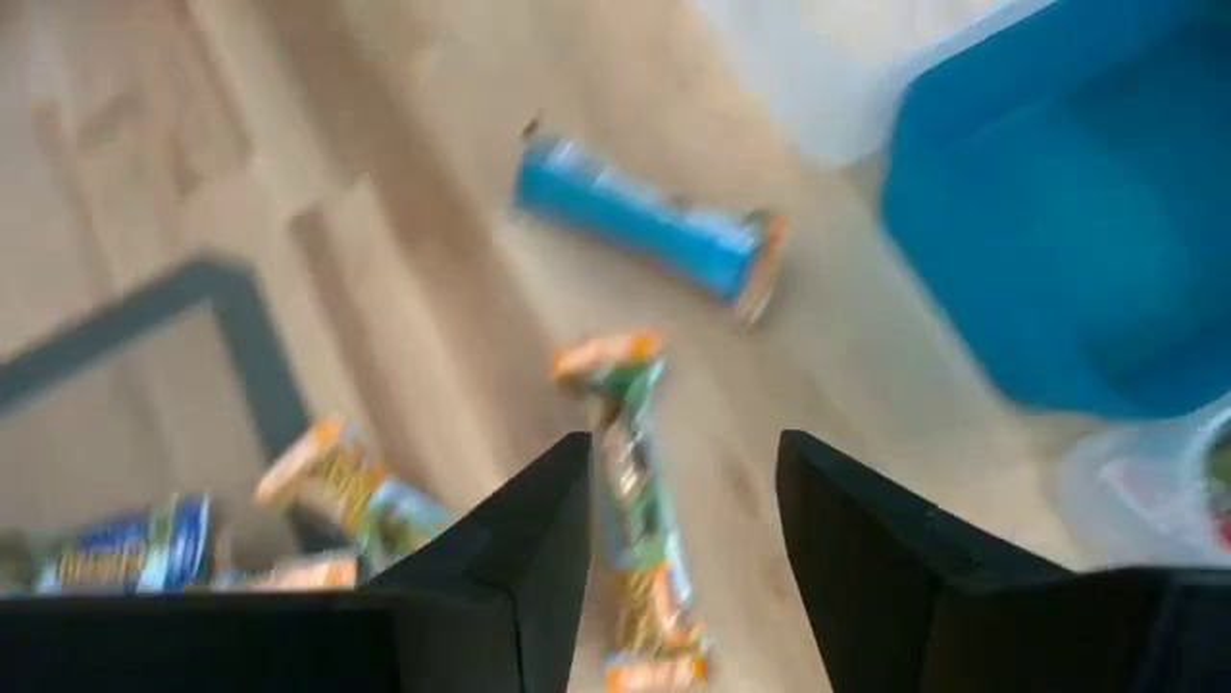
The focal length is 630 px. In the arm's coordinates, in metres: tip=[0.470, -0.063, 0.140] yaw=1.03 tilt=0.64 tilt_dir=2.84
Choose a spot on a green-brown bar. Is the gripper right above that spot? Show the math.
Green-brown bar: at (635, 505)
Going straight down, the gripper lands at: (718, 486)
Error right in the image ≈ -0.028 m
Error up in the image ≈ -0.008 m
Image right, in the arm's axes = (cos(yaw), sin(yaw)) = (cos(1.03), sin(1.03)) = (0.515, 0.857)
Image up, in the arm's axes = (-sin(yaw), cos(yaw)) = (-0.857, 0.515)
Move = error right · image right + error up · image up = -0.028 · (0.515, 0.857) + (-0.008) · (-0.857, 0.515) = (-0.008, -0.028) m
Goal = tip + move = (0.470, -0.063) + (-0.008, -0.028) = (0.462, -0.091) m
Length of the move = √((-0.008)² + (-0.028)²) = 0.029 m
Lined up (within 0.02 m)? 0.029 ≥ 0.02, so no
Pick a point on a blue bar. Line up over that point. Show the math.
Blue bar: at (645, 203)
Going straight down, the gripper lands at: (718, 486)
Error right in the image ≈ -0.023 m
Error up in the image ≈ 0.109 m
Image right, in the arm's axes = (cos(yaw), sin(yaw)) = (cos(1.03), sin(1.03)) = (0.515, 0.857)
Image up, in the arm's axes = (-sin(yaw), cos(yaw)) = (-0.857, 0.515)
Move = error right · image right + error up · image up = -0.023 · (0.515, 0.857) + 0.109 · (-0.857, 0.515) = (-0.105, 0.036) m
Goal = tip + move = (0.470, -0.063) + (-0.105, 0.036) = (0.365, -0.027) m
Length of the move = √((-0.105)² + 0.036²) = 0.111 m
Lined up before the move (within 0.02 m)? 0.111 ≥ 0.02, so no
